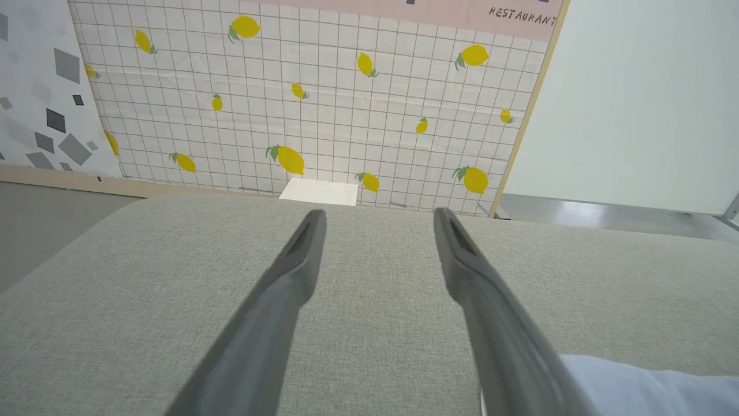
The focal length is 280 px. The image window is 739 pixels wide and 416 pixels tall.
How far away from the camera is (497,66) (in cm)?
74.4

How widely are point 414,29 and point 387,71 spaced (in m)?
0.120

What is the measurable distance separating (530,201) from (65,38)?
5.333 feet

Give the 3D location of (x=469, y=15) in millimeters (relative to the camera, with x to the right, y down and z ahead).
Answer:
(251, -451, 687)

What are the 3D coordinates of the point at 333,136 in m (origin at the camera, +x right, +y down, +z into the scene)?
(-0.103, -0.187, 0.850)

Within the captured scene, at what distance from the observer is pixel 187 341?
20.6 cm

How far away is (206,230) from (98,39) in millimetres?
811

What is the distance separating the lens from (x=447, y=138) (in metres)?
0.844

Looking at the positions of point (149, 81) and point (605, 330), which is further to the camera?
point (149, 81)

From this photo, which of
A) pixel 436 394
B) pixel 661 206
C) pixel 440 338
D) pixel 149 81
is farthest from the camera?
pixel 661 206

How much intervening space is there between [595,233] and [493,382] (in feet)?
1.561

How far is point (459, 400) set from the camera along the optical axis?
0.611 feet

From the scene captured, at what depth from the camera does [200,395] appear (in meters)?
0.051

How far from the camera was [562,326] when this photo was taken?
0.244 m

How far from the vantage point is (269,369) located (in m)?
0.060

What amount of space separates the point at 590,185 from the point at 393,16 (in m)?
1.004

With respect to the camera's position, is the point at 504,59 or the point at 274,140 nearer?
the point at 504,59

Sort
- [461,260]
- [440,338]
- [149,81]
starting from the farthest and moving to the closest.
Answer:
[149,81]
[440,338]
[461,260]

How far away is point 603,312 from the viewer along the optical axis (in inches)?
10.32

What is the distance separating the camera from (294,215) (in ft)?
1.229

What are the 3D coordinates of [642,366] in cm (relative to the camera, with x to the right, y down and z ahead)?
(22.4, 13.8, 21.5)

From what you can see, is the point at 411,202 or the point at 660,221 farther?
the point at 660,221
